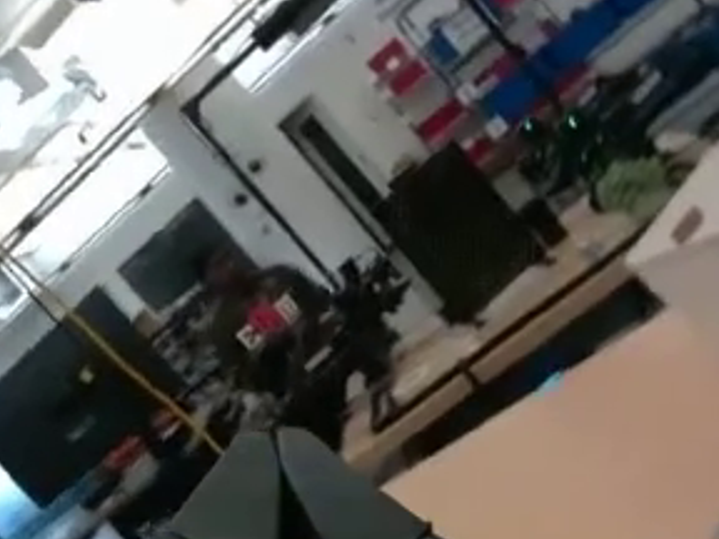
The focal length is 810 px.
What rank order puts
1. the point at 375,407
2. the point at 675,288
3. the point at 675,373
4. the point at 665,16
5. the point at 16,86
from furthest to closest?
the point at 665,16
the point at 16,86
the point at 375,407
the point at 675,373
the point at 675,288

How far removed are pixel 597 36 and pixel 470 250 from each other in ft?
9.06

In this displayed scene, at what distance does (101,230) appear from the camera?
4810 millimetres

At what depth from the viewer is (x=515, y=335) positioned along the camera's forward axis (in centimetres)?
193.7

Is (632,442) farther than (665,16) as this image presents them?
No

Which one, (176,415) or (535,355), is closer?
(535,355)

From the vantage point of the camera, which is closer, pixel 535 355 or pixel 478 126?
pixel 535 355

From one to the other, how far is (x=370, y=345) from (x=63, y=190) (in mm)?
3013

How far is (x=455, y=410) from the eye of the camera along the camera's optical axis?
1.97 m

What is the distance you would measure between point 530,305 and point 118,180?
132.63 inches

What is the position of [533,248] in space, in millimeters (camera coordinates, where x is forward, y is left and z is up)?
(2286, -451, 52)

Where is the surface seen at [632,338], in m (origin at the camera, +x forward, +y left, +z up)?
(1.459, -0.452, -0.120)

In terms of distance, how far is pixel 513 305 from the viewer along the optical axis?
2.12 metres

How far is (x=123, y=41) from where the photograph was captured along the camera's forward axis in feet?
15.05

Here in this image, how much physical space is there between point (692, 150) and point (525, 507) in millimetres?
1287

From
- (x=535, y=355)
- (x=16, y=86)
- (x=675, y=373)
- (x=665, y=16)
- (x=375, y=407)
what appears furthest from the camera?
(x=665, y=16)

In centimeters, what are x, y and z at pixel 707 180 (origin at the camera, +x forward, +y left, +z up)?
(123.4, -47.5, 12.0)

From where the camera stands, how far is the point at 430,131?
4.78 m

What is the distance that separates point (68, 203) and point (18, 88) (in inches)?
37.13

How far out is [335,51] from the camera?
4.78 metres

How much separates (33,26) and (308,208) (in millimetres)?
1839

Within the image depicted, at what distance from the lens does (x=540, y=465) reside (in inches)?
50.70

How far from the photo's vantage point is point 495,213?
2.29 m
